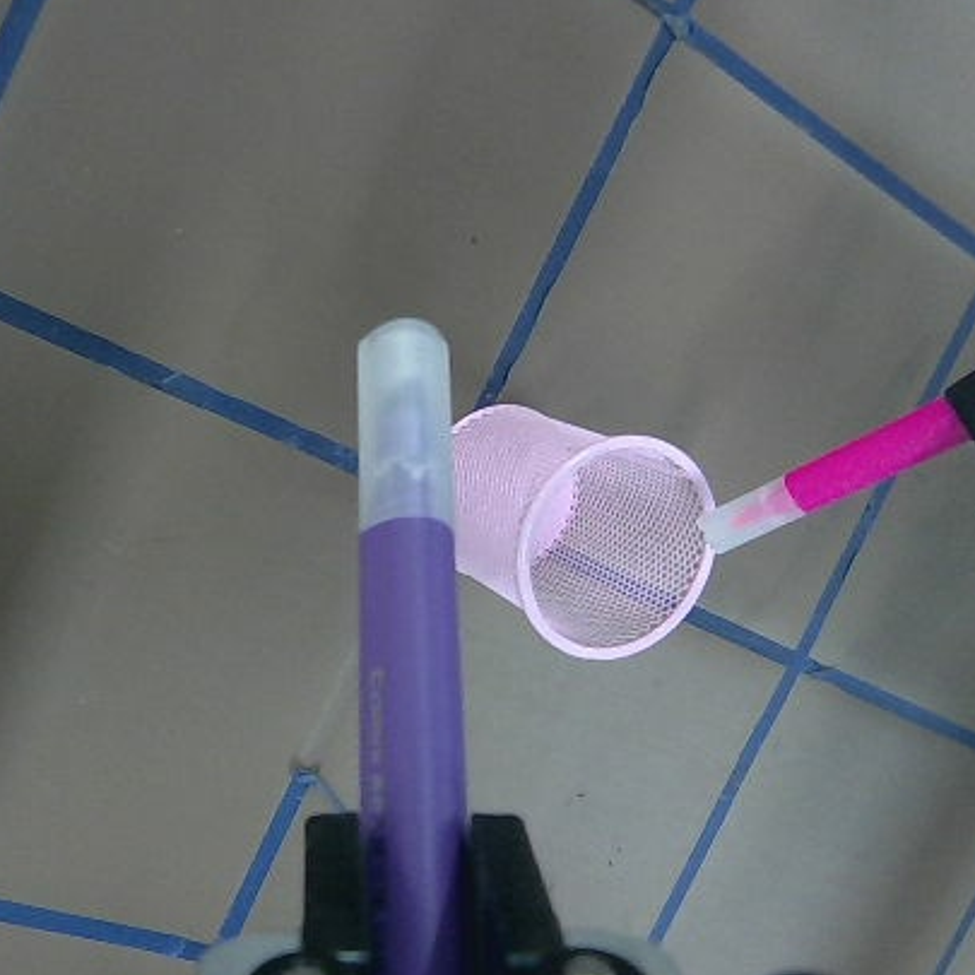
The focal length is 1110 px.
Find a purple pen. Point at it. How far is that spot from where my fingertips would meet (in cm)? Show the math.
Where the fingertips would meet: pixel (412, 883), depth ≈ 16.0 cm
Purple pen: pixel (408, 660), depth ≈ 16.0 cm
Ahead = object depth - fingertip depth = 16.0 - 16.0 = 0.0 cm
Right of the fingertips ≈ -0.1 cm
Down from the fingertips ≈ -3.2 cm
Total distance = √(ahead² + right² + down²) = √(0.0² + (-0.1)² + (-3.2)²) = 3.2 cm
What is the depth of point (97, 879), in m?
0.50
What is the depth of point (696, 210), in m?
0.53
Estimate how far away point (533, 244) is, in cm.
50.0
